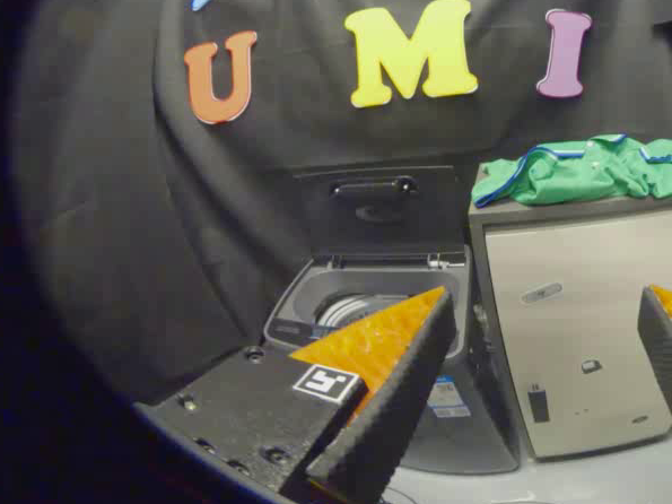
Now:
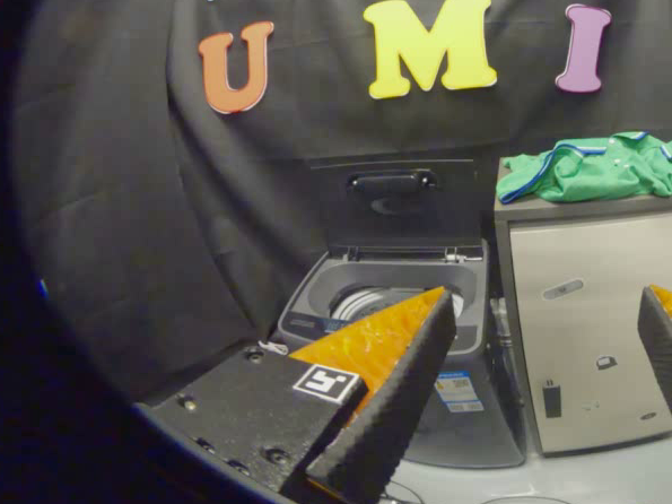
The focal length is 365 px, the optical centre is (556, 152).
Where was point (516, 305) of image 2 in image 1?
[496, 310]
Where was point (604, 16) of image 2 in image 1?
[585, 20]
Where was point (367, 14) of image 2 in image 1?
[348, 22]
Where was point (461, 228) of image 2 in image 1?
[443, 235]
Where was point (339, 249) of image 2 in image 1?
[323, 257]
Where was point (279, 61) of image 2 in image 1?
[262, 71]
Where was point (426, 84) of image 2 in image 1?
[407, 92]
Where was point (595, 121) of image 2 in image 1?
[578, 126]
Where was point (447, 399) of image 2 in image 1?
[434, 404]
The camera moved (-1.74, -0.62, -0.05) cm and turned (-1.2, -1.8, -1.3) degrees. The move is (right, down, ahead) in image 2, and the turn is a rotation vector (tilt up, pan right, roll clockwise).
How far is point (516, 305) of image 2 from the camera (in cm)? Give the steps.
Same point in image 1: (496, 310)
Lens distortion: too large to triangulate
Depth ~ 43.6 cm
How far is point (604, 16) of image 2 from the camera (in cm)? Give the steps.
Same point in image 1: (585, 20)
Lens distortion: too large to triangulate
Depth ~ 99.4 cm
